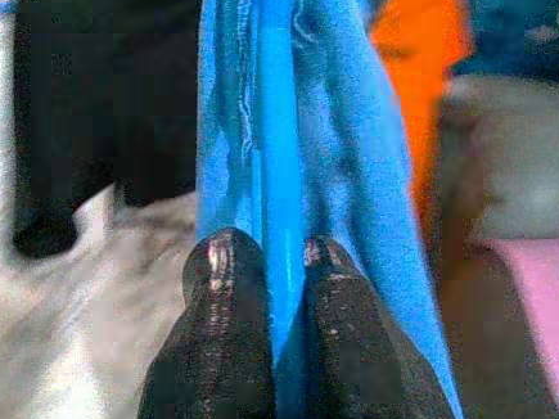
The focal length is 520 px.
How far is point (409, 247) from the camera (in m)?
0.111
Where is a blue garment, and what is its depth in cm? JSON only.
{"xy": [278, 59], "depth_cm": 11.3}
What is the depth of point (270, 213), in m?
0.089
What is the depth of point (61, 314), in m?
1.080
